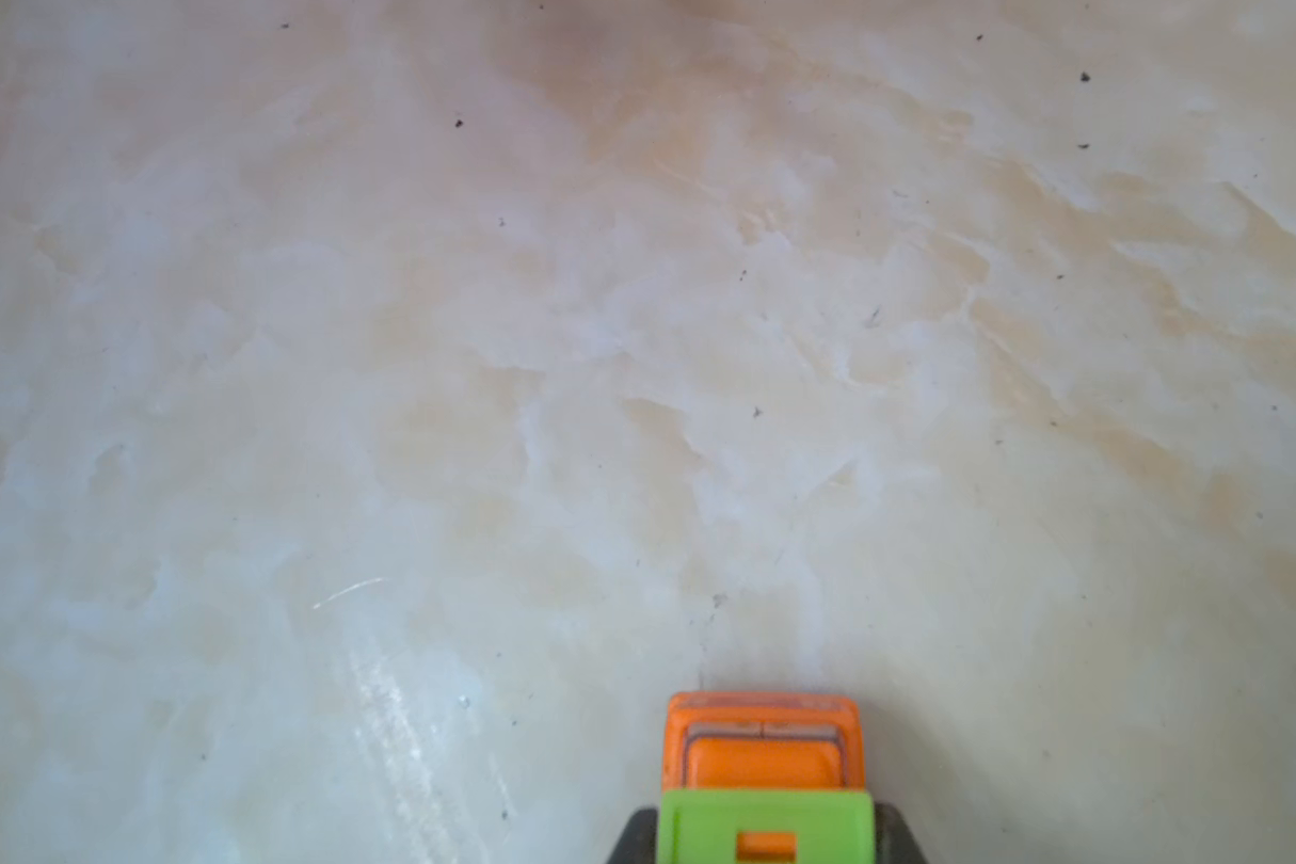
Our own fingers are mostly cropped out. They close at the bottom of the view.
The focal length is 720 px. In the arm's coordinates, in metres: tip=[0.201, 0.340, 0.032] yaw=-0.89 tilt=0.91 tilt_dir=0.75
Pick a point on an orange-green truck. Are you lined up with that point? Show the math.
Orange-green truck: at (763, 746)
Going straight down, the gripper lands at: (759, 851)
Gap right in the image ~ 0.000 m
Gap up in the image ~ 0.011 m
Image right, in the arm's axes = (cos(yaw), sin(yaw)) = (cos(-0.89), sin(-0.89)) = (0.629, -0.777)
Image up, in the arm's axes = (-sin(yaw), cos(yaw)) = (0.777, 0.629)
Move = gap right * image right + gap up * image up = 0.000 * (0.629, -0.777) + 0.011 * (0.777, 0.629) = (0.009, 0.007) m
New position = tip + move = (0.201, 0.340) + (0.009, 0.007) = (0.210, 0.347) m
Distance to move = sqrt(0.009**2 + 0.007**2) = 0.011 m
Lined up (within 0.02 m)? 0.011 < 0.02, so yes
